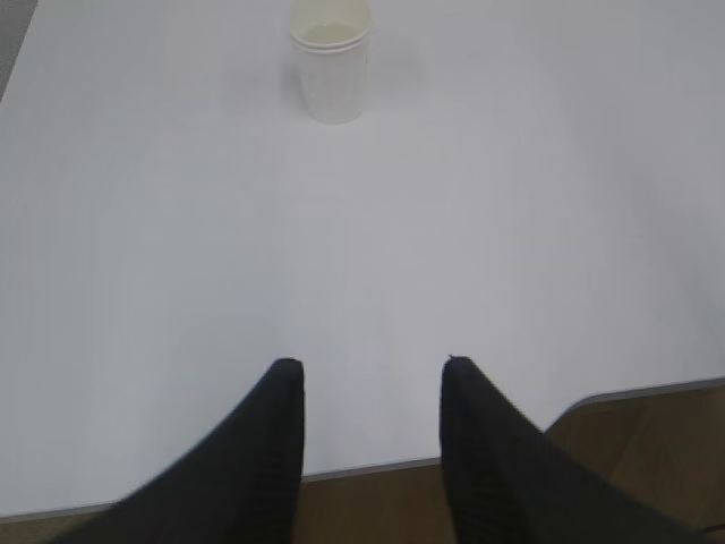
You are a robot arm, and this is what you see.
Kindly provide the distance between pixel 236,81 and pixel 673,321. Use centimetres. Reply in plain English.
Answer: roughly 40.2 centimetres
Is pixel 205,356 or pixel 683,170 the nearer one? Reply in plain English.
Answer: Pixel 205,356 is the nearer one.
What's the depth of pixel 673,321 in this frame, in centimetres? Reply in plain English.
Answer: I'd say 36.3 centimetres.
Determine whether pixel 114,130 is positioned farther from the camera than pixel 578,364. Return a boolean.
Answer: true
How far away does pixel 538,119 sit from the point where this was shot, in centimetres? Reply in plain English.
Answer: About 47.1 centimetres from the camera.
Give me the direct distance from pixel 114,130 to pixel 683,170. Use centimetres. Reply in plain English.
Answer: 46.0 centimetres or so.
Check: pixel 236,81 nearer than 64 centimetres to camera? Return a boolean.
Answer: true
